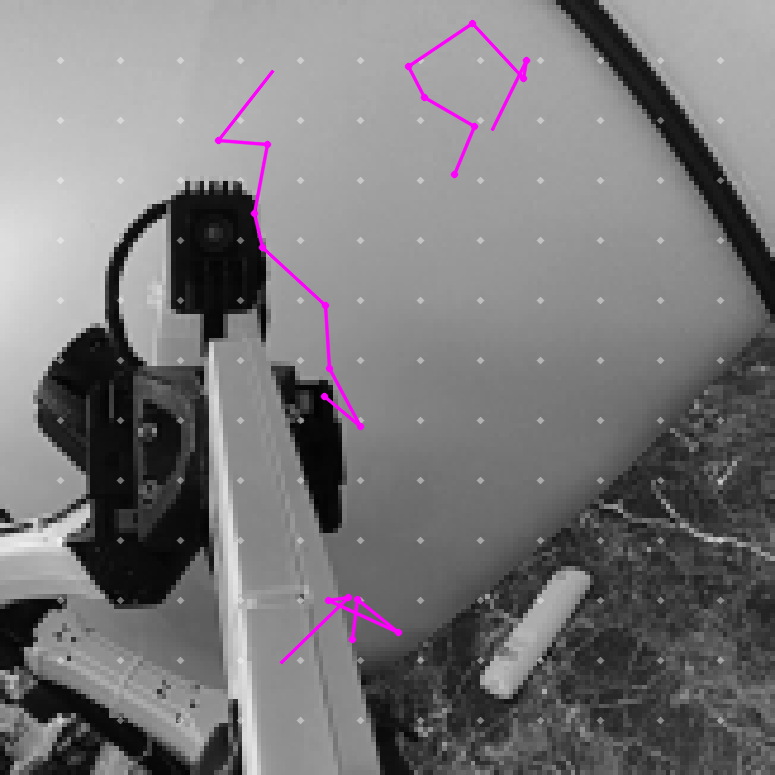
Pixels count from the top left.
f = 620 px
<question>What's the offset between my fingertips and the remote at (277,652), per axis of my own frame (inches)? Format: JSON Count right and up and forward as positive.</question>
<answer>{"right_in": -0.1, "up_in": 1.0, "forward_in": 0.0}</answer>
